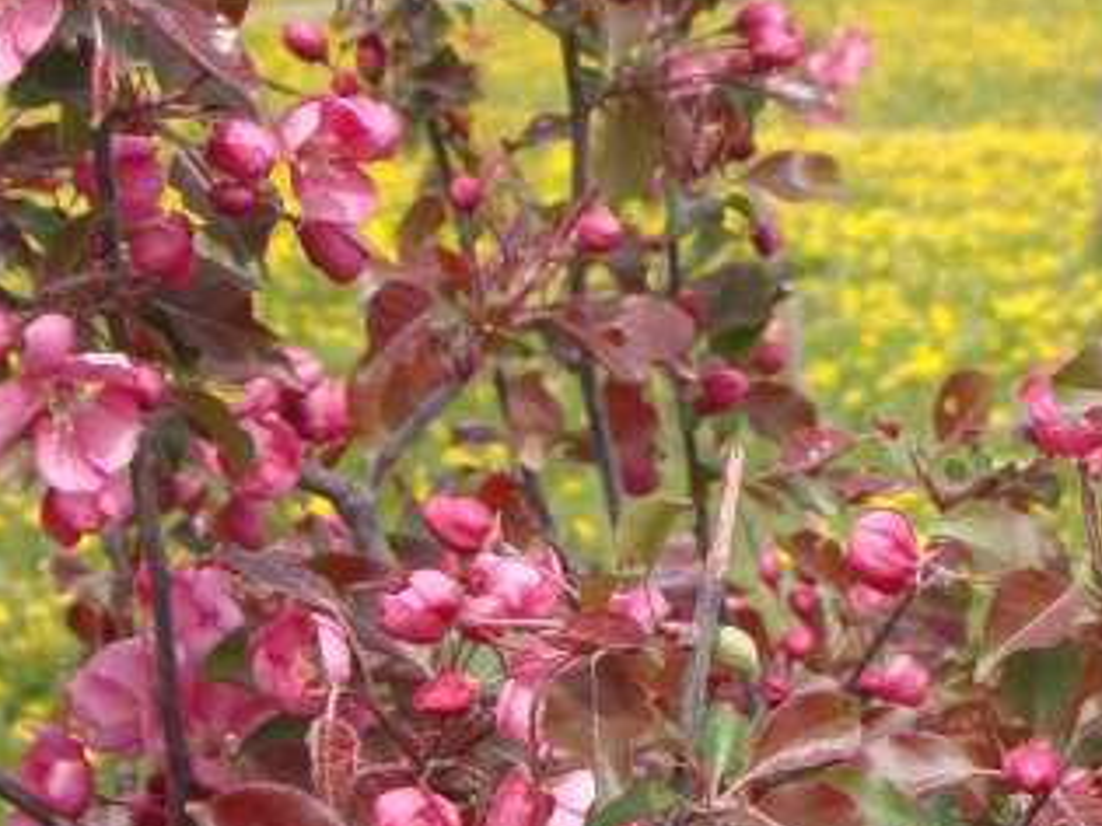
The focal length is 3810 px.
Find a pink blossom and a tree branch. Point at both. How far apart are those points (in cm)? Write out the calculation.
Pink blossom: at (64, 411), depth: about 107.0 cm
Tree branch: at (694, 691), depth: about 100.3 cm
Offset in the image plane: about 19.5 cm
Depth offset = 107.0 - 100.3 = 6.7 cm
Total distance = sqrt(offset in the image plane^2 + depth offset^2) = sqrt(19.5^2 + 6.7^2) = 20.6 cm
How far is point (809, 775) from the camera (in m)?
1.03
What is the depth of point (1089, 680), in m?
1.05
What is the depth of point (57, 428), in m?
1.07
